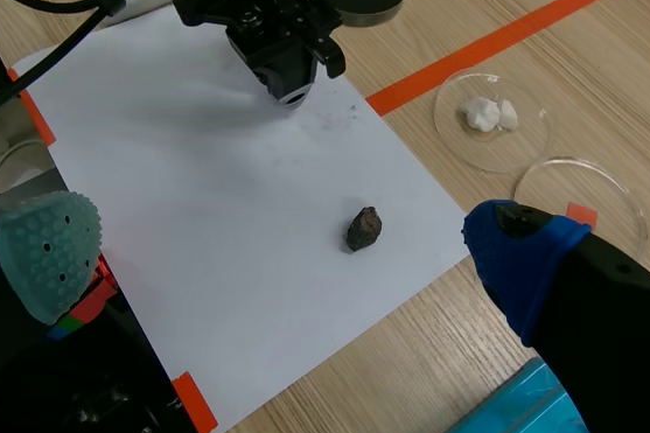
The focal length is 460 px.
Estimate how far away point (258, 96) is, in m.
0.342
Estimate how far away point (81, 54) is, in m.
0.345
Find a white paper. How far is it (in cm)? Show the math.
Position in the image: (228, 194)
Endpoints: (111, 267), (356, 91)
Size in pixels = √((356 − 111)² + (267 − 91)²) = 302 px
Real size ≈ 21.1 cm
Depth = focal length × real size / size in pixels = 460 × 21.1 / 302 = 32.1 cm
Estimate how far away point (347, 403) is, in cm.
25.6
